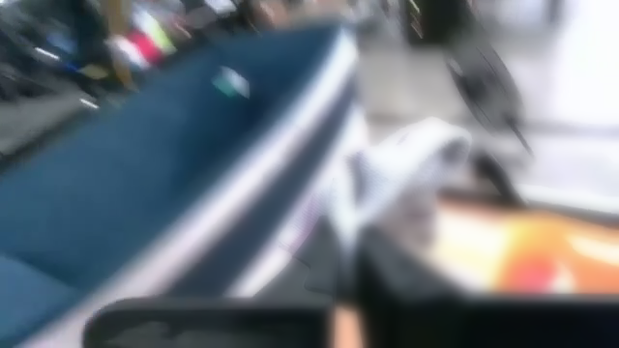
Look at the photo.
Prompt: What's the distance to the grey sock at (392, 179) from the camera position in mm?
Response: 93mm.

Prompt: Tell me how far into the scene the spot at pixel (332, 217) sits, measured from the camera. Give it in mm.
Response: 92mm.

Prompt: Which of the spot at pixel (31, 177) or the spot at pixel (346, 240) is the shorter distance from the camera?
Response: The spot at pixel (346, 240).

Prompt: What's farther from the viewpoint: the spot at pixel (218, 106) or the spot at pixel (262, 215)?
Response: The spot at pixel (218, 106).

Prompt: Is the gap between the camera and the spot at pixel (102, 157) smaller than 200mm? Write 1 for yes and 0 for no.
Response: 0

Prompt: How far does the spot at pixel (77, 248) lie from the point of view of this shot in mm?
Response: 370mm.

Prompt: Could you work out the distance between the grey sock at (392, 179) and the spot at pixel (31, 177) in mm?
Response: 429mm.

